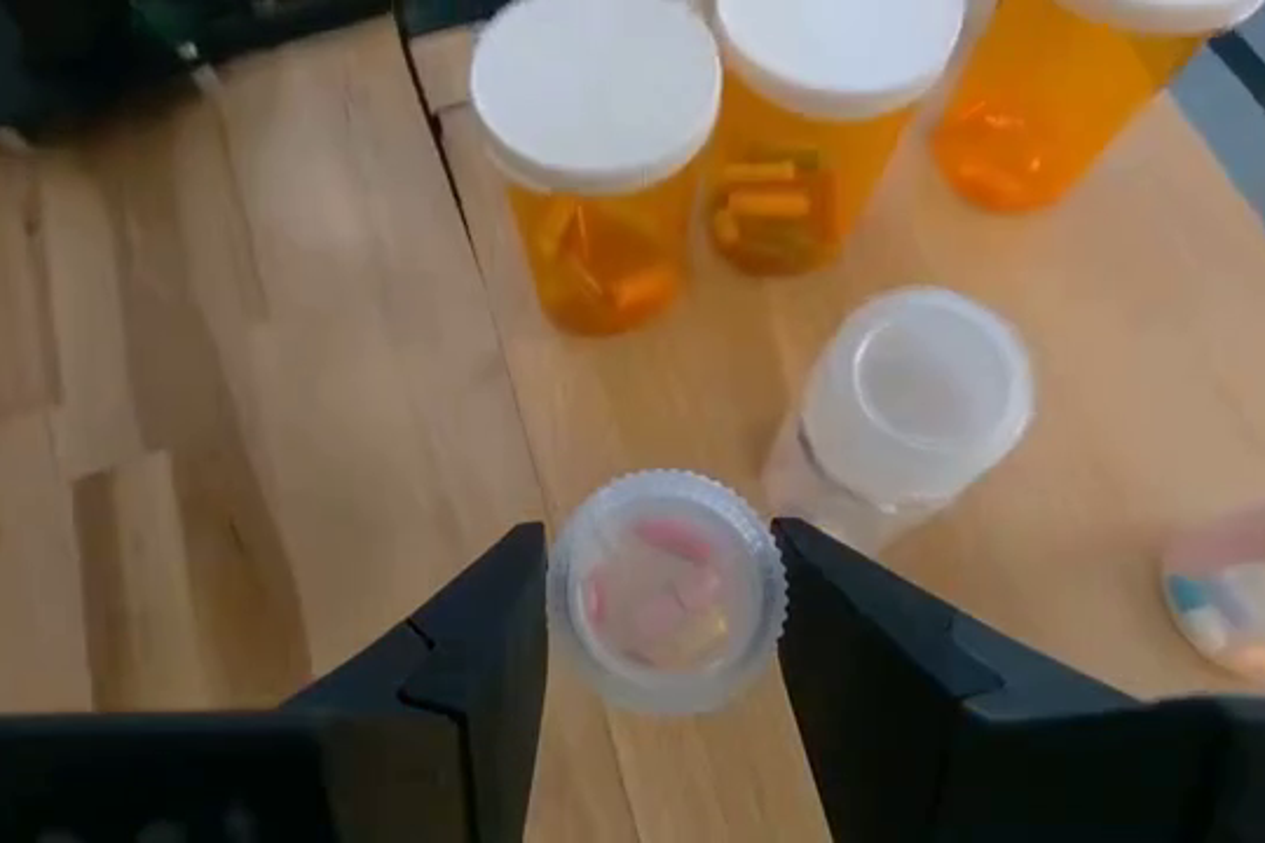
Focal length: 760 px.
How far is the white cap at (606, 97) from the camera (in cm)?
13.3
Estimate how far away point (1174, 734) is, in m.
0.040
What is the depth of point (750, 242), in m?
0.185
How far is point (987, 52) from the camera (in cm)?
17.3
